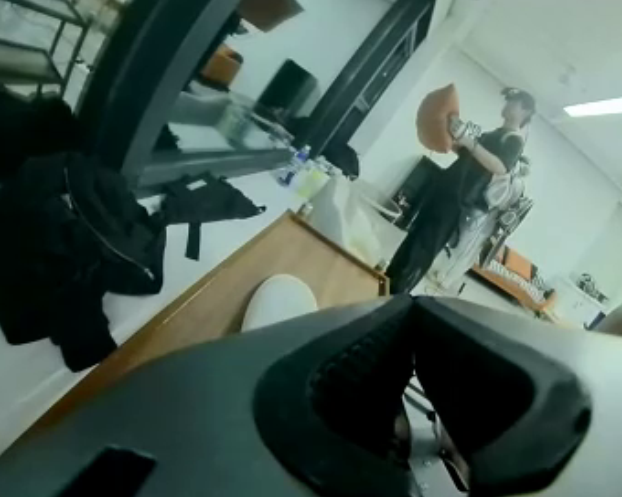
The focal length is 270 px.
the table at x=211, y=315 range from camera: 13.9 in
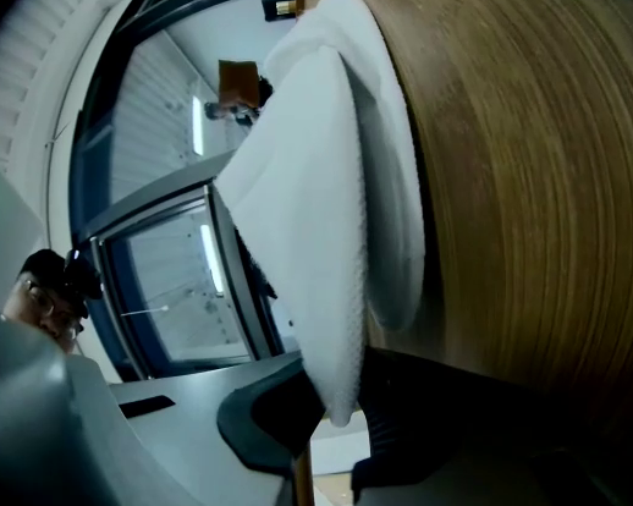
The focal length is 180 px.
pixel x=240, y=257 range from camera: 26.2 in
